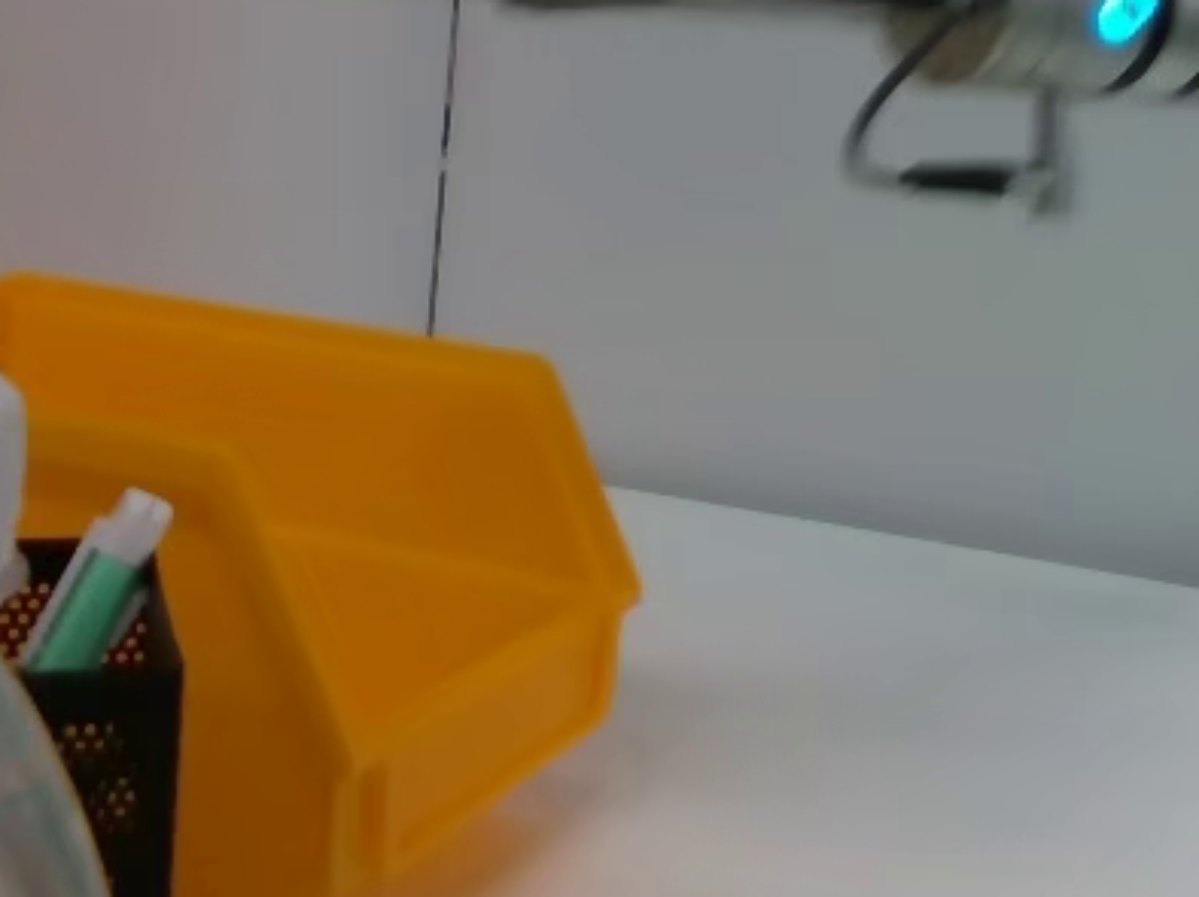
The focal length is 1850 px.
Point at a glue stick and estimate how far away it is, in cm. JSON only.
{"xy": [98, 576], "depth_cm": 33.7}
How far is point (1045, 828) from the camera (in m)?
0.531
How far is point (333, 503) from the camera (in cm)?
52.8
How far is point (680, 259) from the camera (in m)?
0.863
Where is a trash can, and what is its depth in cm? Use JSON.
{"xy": [366, 509], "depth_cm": 52.5}
